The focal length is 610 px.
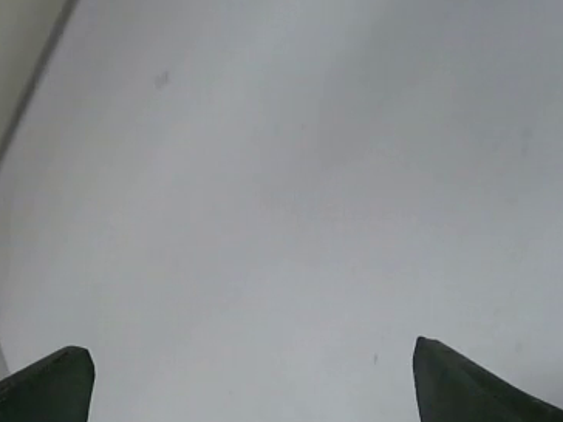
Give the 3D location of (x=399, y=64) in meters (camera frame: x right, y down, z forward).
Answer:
(0.054, -0.067, 0.290)

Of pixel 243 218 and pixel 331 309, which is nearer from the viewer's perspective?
pixel 331 309

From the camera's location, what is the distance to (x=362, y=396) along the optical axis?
1.063 feet

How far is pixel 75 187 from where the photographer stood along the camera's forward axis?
1.813 ft

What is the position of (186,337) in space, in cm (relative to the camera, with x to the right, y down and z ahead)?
(-7.0, 9.4, 44.5)

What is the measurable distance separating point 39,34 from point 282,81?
322mm

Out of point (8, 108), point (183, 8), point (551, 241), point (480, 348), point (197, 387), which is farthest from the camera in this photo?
point (8, 108)

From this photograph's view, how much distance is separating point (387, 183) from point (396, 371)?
3.75 inches

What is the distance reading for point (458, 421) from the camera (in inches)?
4.33

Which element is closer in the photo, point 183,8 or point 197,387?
point 183,8

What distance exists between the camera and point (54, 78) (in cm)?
55.9

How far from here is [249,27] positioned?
1.188 feet

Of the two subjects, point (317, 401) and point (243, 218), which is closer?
point (317, 401)

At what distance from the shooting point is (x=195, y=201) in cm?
41.9

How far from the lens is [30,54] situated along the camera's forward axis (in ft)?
1.916

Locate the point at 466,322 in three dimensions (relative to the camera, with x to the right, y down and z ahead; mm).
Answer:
(84, 51, 274)

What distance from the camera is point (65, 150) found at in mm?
560

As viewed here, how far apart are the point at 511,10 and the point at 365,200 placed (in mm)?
107

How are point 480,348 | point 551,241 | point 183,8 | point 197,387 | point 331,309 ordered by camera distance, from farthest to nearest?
point 197,387
point 183,8
point 331,309
point 480,348
point 551,241

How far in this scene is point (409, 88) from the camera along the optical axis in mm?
287

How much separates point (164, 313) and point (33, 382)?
35.7 cm

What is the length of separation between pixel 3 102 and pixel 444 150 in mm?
509
